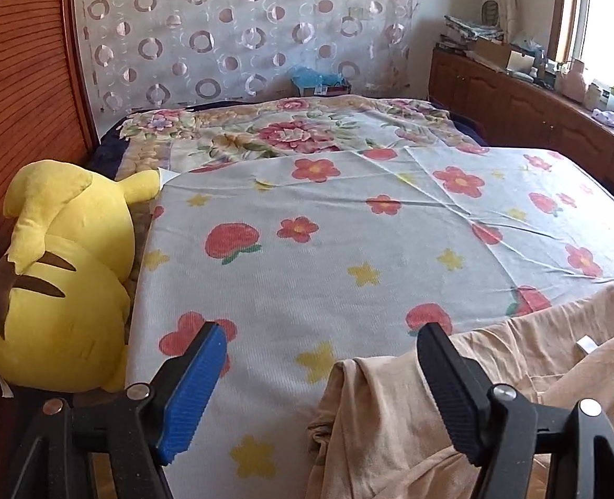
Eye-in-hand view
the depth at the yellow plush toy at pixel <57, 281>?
I'd say 33 centimeters.

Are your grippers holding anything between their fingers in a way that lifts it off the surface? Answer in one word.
No

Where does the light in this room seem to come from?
Daylight seems to come in through the window at the upper right.

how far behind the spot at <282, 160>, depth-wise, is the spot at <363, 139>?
Something like 69 centimeters.

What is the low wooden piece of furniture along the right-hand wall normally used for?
It is normally used for storing household things inside and setting items on top.

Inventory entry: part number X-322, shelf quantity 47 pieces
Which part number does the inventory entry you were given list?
The inventory entry lists part number X-322.

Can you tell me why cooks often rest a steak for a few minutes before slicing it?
So it keeps more of its juices

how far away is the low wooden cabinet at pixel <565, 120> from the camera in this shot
About 107 centimeters from the camera.

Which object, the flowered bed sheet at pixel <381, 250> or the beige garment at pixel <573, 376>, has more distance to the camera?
Looks like the flowered bed sheet.

